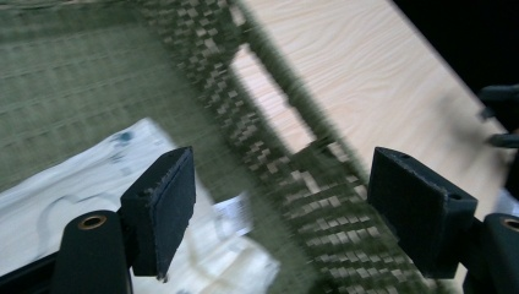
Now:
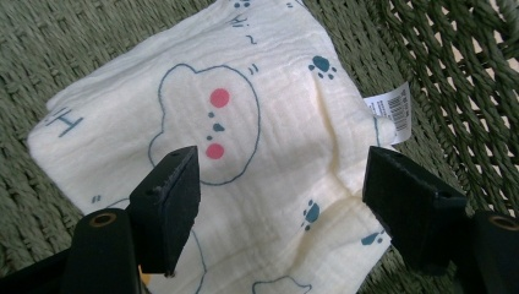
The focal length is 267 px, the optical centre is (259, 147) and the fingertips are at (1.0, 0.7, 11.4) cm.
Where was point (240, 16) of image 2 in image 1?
[119, 154]
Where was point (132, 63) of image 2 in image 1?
[17, 198]
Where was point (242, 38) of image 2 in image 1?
[119, 171]
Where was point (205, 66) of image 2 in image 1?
[84, 196]
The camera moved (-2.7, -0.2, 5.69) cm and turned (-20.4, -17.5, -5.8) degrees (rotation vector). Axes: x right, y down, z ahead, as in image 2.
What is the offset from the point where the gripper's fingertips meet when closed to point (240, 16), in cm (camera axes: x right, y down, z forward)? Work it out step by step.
In image 1: (119, 154)
Lens distortion: small
Without the rotation = (119, 154) rotated by (20.4, 17.5, 5.8) degrees = (211, 50)
Parallax in y = 50 - 16 = 34 px
Pixels from centre = 50 - 147 = -97 px
Depth = (focal length · move down - pixels from centre · move ahead) / parallax = (267 · (-0.2) - (-97) · 5.69) / 34 = (-53.4 - (-551.93)) / 34 = 498.53 / 34 = 14.7 cm
Right of the camera = (x - centre x) · depth / focal length = (240 - 259) · 14.7 / 267 = -1.0 cm
Down from the camera = (y - centre y) · depth / focal length = (16 - 147) · 14.7 / 267 = -7.2 cm
From the fingertips = (right, down, depth) - fingertips = (-1.0, -7.2, 14.7) - (1.0, 0.7, 11.4) = (-2.0, -7.9, 3.3) cm
Between the fingers? no
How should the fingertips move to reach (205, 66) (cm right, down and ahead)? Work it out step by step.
In image 1: (84, 196)
Lens distortion: small, but the parallax is too slight for a reliable depth
Estimated depth ≈ 12.0 cm
Right of the camera = (x - centre x) · depth / focal length = (205 - 259) · 12.0 / 267 = -2.4 cm
Down from the camera = (y - centre y) · depth / focal length = (66 - 147) · 12.0 / 267 = -3.6 cm
From the fingertips = (right, down, depth) - fingertips = (-2.4, -3.6, 12.0) - (1.0, 0.7, 11.4) = (-3.4, -4.3, 0.6) cm
Between the fingers? no
